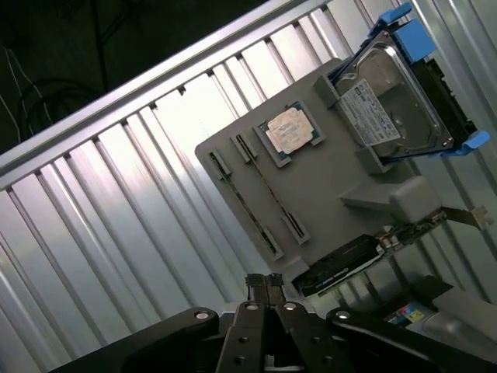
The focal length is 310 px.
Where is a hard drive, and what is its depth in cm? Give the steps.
Location: (401, 109)
Edges: (363, 47), (427, 152)
Size in pixels = √((427 - 363)² + (152 - 47)²) = 123 px
Physical size ≈ 10.1 cm
Distance from the camera = focal length · physical size / size in pixels = 310 · 10.1 / 123 = 25.5 cm
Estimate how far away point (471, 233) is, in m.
0.38
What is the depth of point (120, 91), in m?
0.36
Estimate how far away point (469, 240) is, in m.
0.38
